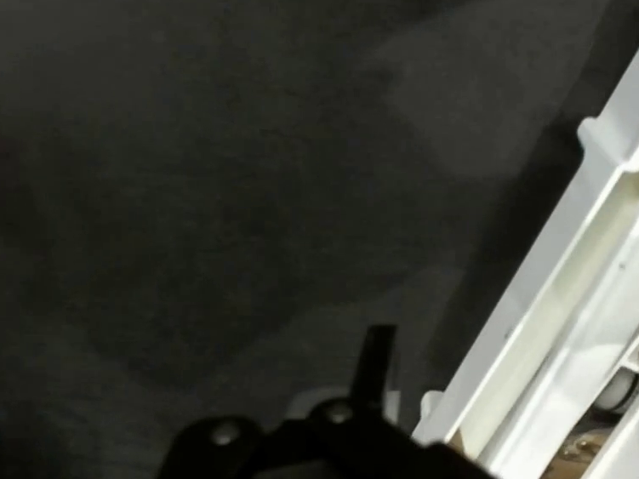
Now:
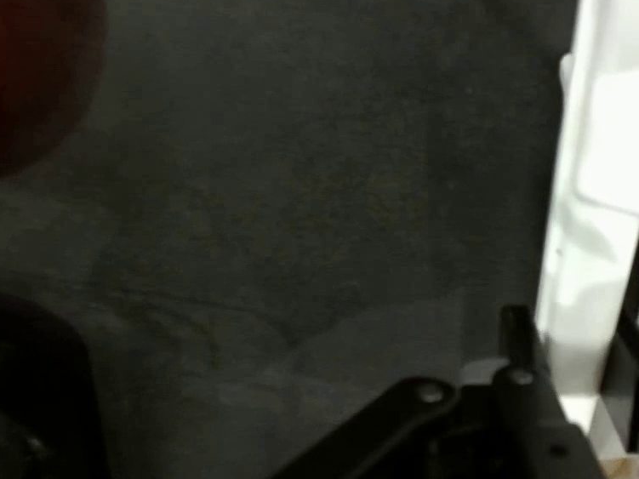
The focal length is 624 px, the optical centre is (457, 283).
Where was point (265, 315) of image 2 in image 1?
[142, 406]
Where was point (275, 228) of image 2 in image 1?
[146, 336]
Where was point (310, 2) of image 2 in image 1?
[163, 168]
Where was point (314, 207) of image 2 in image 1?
[180, 319]
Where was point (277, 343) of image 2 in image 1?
[155, 429]
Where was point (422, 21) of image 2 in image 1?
[258, 182]
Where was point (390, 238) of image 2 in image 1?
[249, 342]
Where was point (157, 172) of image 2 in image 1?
[37, 294]
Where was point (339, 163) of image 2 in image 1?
[199, 285]
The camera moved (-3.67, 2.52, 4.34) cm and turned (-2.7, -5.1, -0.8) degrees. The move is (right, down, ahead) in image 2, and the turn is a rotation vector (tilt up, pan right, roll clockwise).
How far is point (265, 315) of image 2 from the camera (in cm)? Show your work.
In image 1: (142, 406)
Lens distortion: small
Corrected for the turn = (142, 406) rotated by (2.7, 5.1, 0.8) degrees = (210, 368)
Parallax in x = 210 - 265 = -55 px
Pixels from centre = 210 - 457 = -247 px
Depth = (focal length * move right - pixels from centre * move ahead) / parallax = (624 * (-3.67) - (-247) * 4.34) / (-55) = (-2290.08 - (-1071.98)) / (-55) = -1218.1 / (-55) = 22.1 cm
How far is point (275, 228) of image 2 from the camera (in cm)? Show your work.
In image 1: (146, 336)
Lens distortion: small
Corrected for the turn = (146, 336) rotated by (2.7, 5.1, 0.8) degrees = (213, 301)
Parallax in y = 301 - 228 = 73 px
Pixels from centre = 301 - 283 = 18 px
Depth = (focal length * move down - pixels from centre * move ahead) / parallax = (624 * 2.52 - 18 * 4.34) / 73 = (1572.48 - 78.12) / 73 = 1494.36 / 73 = 20.5 cm
